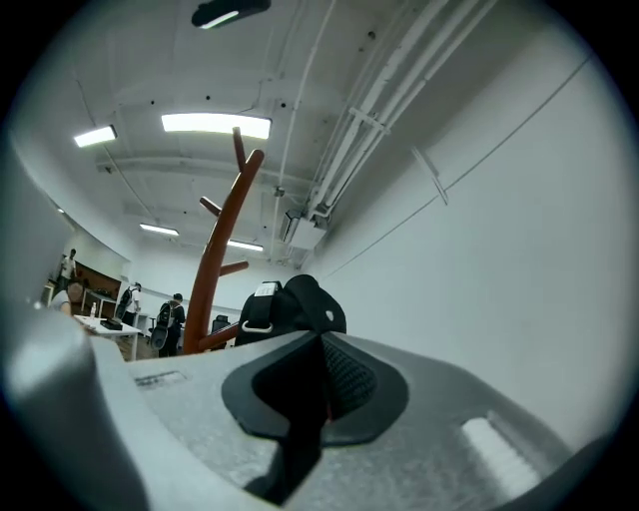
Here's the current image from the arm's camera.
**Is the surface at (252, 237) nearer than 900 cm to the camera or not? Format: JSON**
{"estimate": true}

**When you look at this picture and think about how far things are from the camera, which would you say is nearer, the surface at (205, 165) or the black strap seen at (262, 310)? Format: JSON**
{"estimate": "black strap seen at (262, 310)"}

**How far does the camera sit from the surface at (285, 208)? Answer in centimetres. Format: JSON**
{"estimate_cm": 310}

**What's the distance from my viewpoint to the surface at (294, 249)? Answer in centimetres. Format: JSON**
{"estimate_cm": 455}

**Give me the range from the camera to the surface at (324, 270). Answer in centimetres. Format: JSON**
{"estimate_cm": 312}

